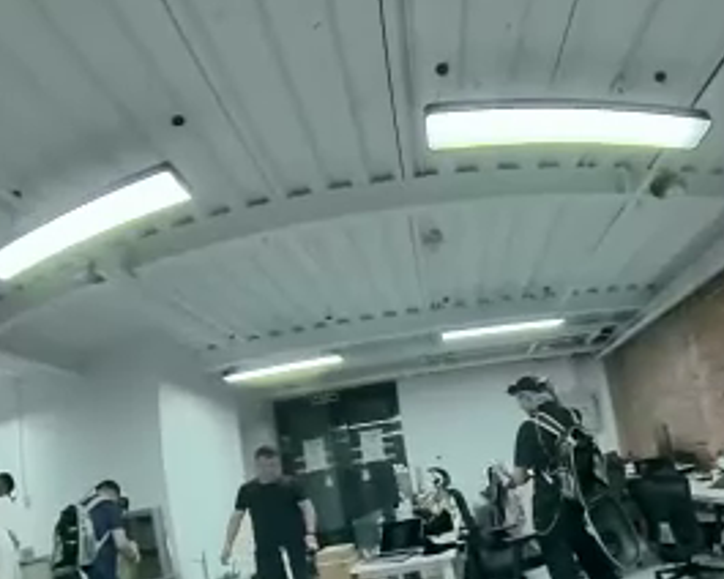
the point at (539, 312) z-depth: 3.9 m
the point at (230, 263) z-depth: 3.1 m
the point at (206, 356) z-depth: 4.5 m
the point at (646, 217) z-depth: 2.7 m
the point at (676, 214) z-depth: 2.6 m
